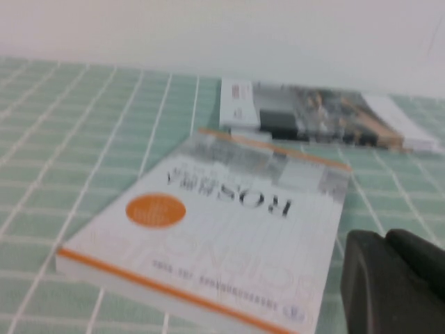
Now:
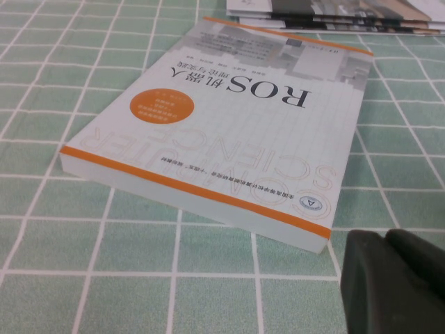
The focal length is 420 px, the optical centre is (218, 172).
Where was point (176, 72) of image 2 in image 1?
[171, 178]
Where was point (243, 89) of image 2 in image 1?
[232, 197]
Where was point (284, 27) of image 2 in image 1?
[270, 139]
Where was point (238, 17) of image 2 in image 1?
[229, 128]
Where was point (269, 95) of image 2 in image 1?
[256, 204]
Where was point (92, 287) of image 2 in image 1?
out of view
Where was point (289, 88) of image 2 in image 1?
[274, 197]
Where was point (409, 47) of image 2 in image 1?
[385, 162]
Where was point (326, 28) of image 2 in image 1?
[309, 141]
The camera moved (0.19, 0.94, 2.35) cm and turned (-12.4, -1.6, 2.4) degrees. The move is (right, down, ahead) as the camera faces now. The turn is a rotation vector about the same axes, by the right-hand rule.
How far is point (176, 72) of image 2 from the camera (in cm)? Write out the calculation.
Same point in image 1: (171, 178)
Lens distortion: small
With the camera's turn undone = (171, 178) rotated by (12.4, 1.6, -2.4) degrees = (180, 88)
Shift in y = 88 - 72 = 16 px
Pixels from centre = 88 - 172 = -84 px
Depth = (focal length · move down - pixels from centre · move ahead) / shift = (420 · 0.94 - (-84) · 2.35) / 16 = (394.8 - (-197.4)) / 16 = 592.2 / 16 = 37.0 cm
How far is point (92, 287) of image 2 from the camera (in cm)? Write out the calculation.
Same point in image 1: out of view, so can't triangulate
Depth ≈ 23.9 cm
